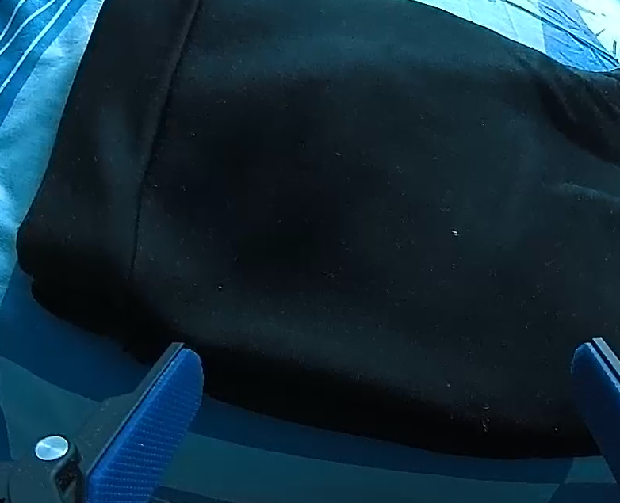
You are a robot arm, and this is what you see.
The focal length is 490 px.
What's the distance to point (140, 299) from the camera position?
13.4 centimeters.

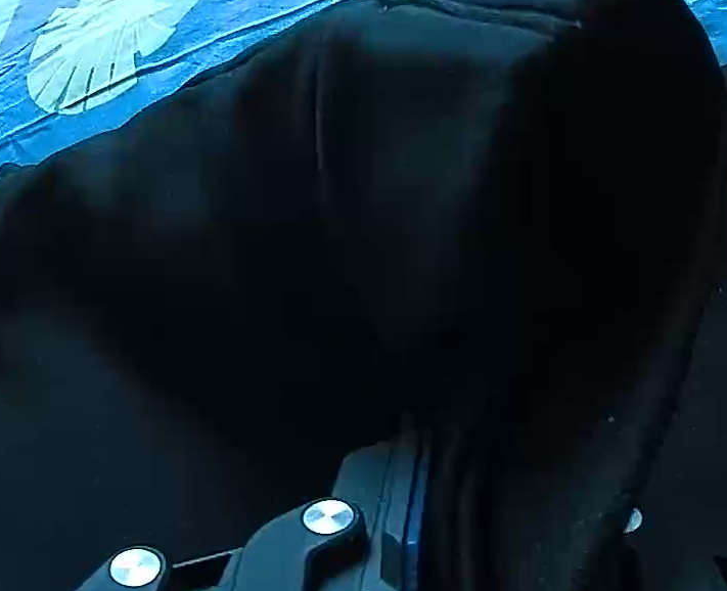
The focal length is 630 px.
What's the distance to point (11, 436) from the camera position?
15.8 centimeters.

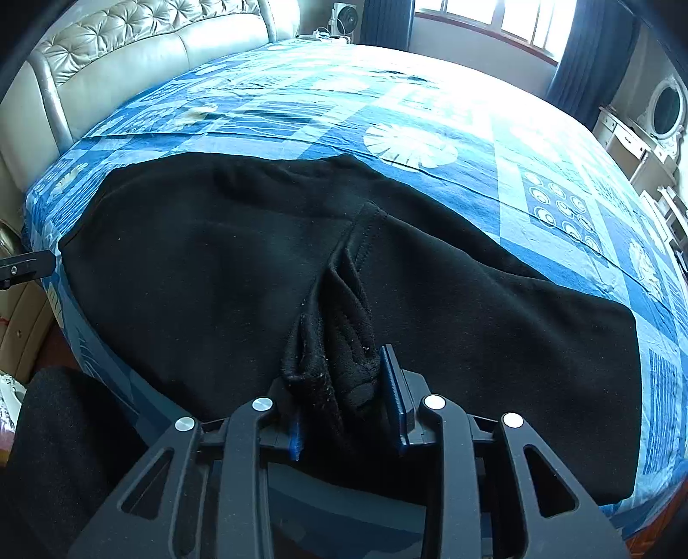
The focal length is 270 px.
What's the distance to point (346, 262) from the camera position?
14.0 centimeters.

